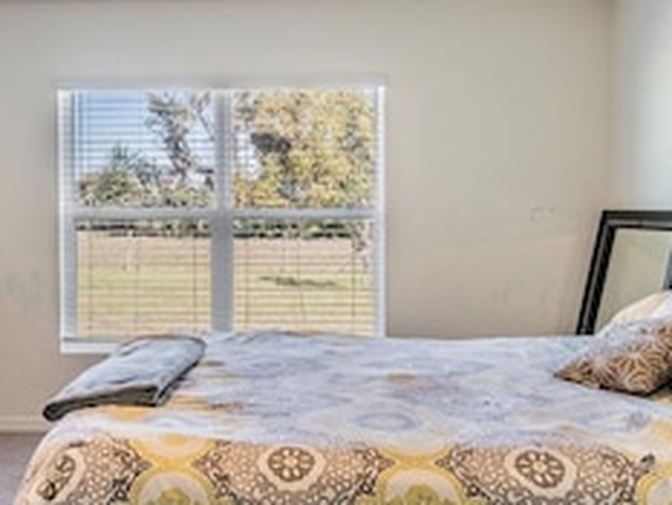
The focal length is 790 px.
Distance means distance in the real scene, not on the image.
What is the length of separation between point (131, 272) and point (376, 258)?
1.35 meters

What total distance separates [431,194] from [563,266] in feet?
2.59

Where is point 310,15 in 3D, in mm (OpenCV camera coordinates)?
(-152, -1250, 4129)

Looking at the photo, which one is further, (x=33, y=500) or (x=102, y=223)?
(x=102, y=223)

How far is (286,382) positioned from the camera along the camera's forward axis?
2.18 meters

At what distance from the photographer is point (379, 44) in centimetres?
416

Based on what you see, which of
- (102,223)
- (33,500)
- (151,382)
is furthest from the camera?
(102,223)

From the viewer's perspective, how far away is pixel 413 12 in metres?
4.16

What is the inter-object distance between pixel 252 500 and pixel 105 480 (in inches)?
11.3

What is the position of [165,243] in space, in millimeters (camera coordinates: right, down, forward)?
(-954, -49, 4278)

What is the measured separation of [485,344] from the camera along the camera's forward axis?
2915mm

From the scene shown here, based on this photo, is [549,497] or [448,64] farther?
[448,64]

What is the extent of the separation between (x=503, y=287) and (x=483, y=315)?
0.61 ft

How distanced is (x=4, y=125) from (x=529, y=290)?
2.96m

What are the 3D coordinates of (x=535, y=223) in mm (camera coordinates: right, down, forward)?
(1027, -154, 4225)

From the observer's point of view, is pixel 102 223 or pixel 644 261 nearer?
pixel 644 261

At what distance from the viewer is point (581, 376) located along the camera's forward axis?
2.23 meters

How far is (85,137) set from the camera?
4.22m

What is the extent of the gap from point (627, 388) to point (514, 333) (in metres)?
2.12

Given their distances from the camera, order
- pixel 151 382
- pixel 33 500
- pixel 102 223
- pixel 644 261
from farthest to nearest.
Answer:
pixel 102 223, pixel 644 261, pixel 151 382, pixel 33 500

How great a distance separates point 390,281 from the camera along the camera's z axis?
4233mm

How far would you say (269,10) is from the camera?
4127 mm

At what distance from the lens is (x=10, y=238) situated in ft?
13.7
